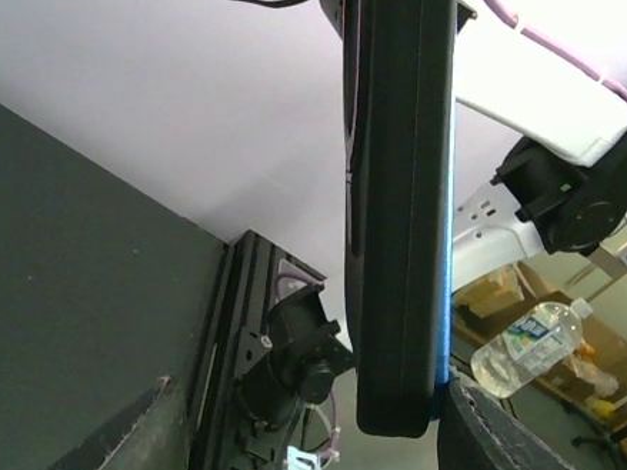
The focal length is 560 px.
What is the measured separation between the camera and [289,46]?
0.68 metres

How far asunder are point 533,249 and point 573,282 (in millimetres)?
2727

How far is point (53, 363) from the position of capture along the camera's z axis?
1.562 ft

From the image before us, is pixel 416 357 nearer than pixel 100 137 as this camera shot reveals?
Yes

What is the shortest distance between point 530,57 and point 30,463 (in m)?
0.45

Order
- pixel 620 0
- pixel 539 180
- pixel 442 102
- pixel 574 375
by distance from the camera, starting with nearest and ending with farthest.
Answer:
1. pixel 442 102
2. pixel 539 180
3. pixel 620 0
4. pixel 574 375

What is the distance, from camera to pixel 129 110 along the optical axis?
0.72 metres

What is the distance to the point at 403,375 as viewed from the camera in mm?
93

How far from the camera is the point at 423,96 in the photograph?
8.7 cm

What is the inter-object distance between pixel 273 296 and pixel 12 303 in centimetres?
34.0

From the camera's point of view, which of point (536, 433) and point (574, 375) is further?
point (574, 375)

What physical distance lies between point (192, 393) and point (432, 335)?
505 millimetres

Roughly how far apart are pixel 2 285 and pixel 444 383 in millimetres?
503

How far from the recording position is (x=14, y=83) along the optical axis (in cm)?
69.3

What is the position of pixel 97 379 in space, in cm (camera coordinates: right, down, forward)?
(-19.1, 12.7, 49.5)

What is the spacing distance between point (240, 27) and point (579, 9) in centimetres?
40.8

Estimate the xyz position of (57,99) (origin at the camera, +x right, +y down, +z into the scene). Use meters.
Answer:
(-0.327, -0.173, 0.706)

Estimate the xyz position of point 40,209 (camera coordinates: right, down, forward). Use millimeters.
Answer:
(-291, -27, 592)

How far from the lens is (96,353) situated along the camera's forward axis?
512 millimetres

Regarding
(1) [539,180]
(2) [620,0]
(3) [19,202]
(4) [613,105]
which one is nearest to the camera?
(4) [613,105]

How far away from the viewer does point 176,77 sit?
0.70 metres

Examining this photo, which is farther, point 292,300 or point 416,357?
point 292,300

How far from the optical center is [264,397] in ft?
1.80
